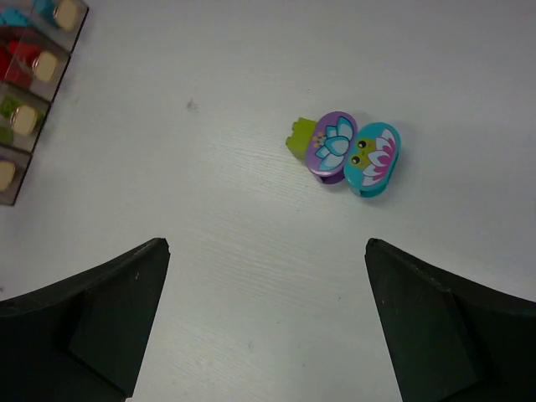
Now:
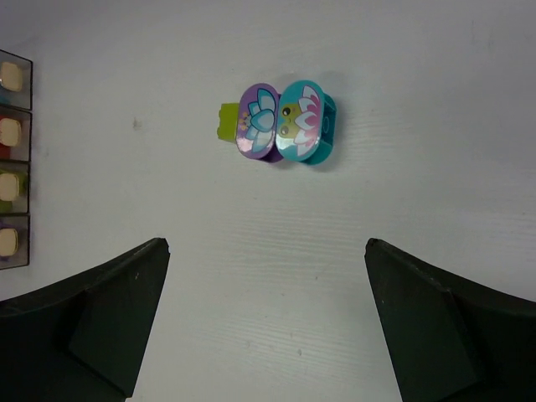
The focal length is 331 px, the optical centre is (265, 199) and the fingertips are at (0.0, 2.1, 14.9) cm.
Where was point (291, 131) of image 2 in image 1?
[361, 162]
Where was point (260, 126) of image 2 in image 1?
[332, 149]
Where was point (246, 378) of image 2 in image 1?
[240, 378]
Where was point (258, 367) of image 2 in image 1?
[256, 369]
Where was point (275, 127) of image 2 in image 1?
[347, 154]
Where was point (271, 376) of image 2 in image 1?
[268, 381]
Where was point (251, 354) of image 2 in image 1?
[252, 355]
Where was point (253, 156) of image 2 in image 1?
[318, 172]
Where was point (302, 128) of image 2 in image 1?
[373, 163]
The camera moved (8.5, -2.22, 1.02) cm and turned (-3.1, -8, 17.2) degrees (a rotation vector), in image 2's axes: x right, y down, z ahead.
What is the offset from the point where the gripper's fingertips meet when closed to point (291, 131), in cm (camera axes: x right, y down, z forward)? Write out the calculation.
In image 1: (361, 162)
Lens distortion: small
With the camera's turn undone = (361, 162) rotated by (3.1, 8, -17.2) degrees = (395, 106)
Parallax in x = 395 - 291 = 104 px
Pixels from centre = 395 - 265 = 130 px
Depth = (focal length · move right - pixels from centre · move ahead) / parallax = (331 · 8.5 - 130 · 1.02) / 104 = (2813.5 - 132.6) / 104 = 2680.9 / 104 = 25.8 cm
Right of the camera = (x - centre x) · depth / focal length = (291 - 265) · 25.8 / 331 = 2.0 cm
Down from the camera = (y - centre y) · depth / focal length = (131 - 199) · 25.8 / 331 = -5.3 cm
From the fingertips = (right, down, depth) - fingertips = (2.0, -5.3, 25.8) - (0.0, 2.1, 14.9) = (2.0, -7.4, 10.9) cm
Is that point where the fingertips would close? no
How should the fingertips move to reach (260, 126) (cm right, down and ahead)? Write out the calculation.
In image 1: (332, 149)
Lens distortion: small
With the camera's turn undone = (332, 149) rotated by (3.1, 8, -17.2) degrees = (360, 103)
Parallax in x = 360 - 260 = 100 px
Pixels from centre = 360 - 265 = 95 px
Depth = (focal length · move right - pixels from centre · move ahead) / parallax = (331 · 8.5 - 95 · 1.02) / 100 = (2813.5 - 96.9) / 100 = 2716.6 / 100 = 27.2 cm
Right of the camera = (x - centre x) · depth / focal length = (260 - 265) · 27.2 / 331 = -0.4 cm
Down from the camera = (y - centre y) · depth / focal length = (126 - 199) · 27.2 / 331 = -6.0 cm
From the fingertips = (right, down, depth) - fingertips = (-0.4, -6.0, 27.2) - (0.0, 2.1, 14.9) = (-0.4, -8.1, 12.3) cm
Is that point where the fingertips would close? no
